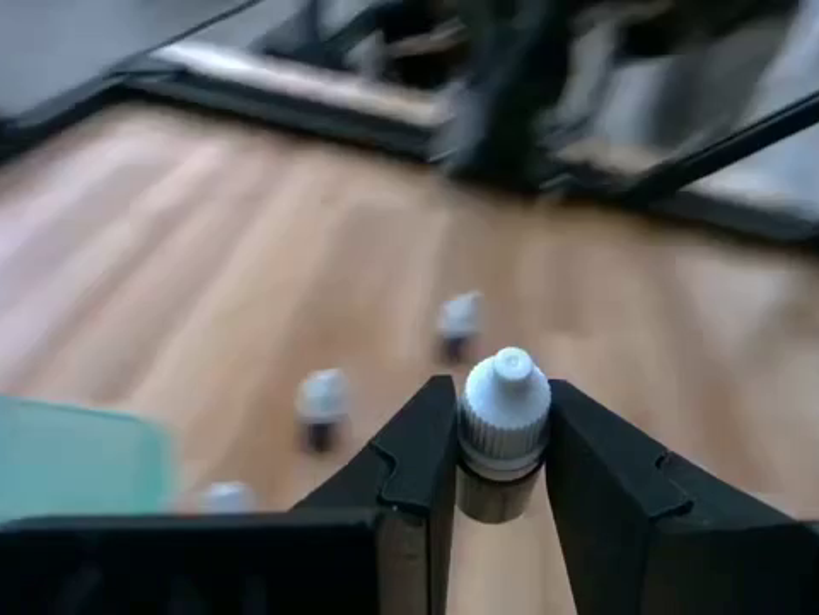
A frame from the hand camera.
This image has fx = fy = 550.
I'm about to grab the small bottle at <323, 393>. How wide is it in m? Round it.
The small bottle at <323, 393>: about 0.02 meters.
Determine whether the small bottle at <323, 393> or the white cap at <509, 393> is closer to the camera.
The white cap is closest.
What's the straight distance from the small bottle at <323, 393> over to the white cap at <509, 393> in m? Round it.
Around 0.18 meters, point to point.
